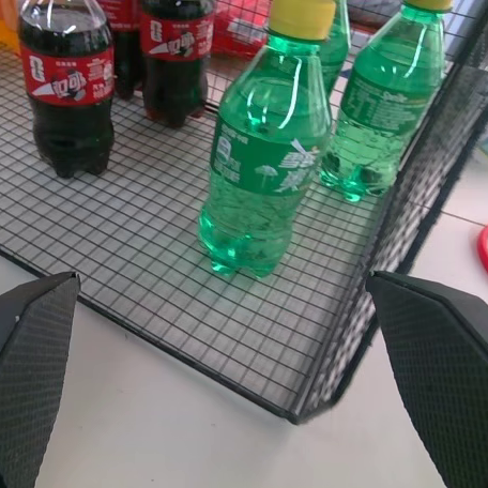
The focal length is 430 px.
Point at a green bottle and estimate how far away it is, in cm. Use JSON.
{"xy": [397, 74], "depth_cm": 29.0}
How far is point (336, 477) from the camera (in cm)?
21.2
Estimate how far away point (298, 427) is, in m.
0.228
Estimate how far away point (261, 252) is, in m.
0.272
